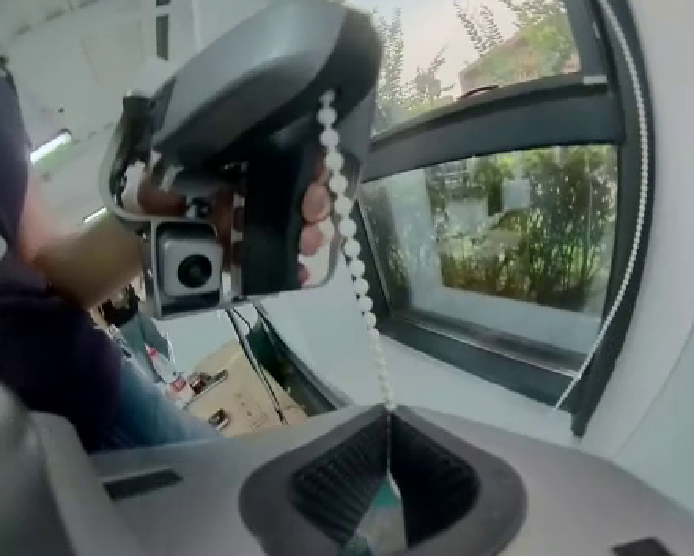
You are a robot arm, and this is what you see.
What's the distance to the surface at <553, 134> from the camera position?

approximately 23.6 centimetres

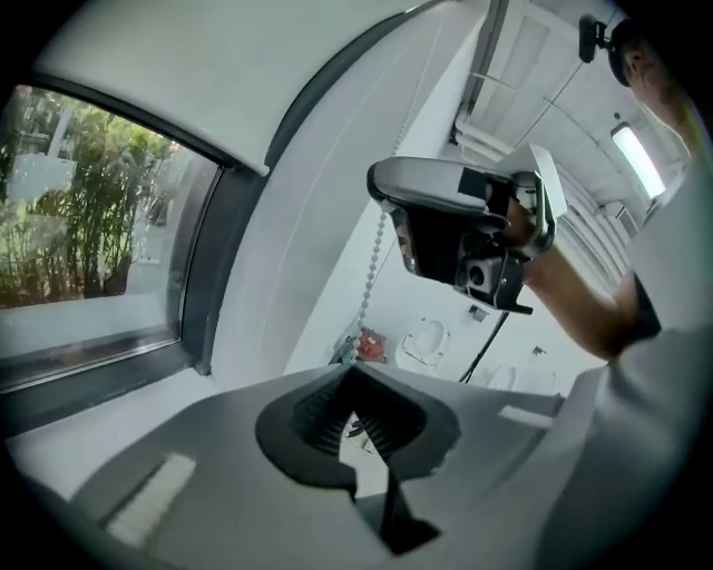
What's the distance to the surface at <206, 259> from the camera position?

approximately 33.4 centimetres

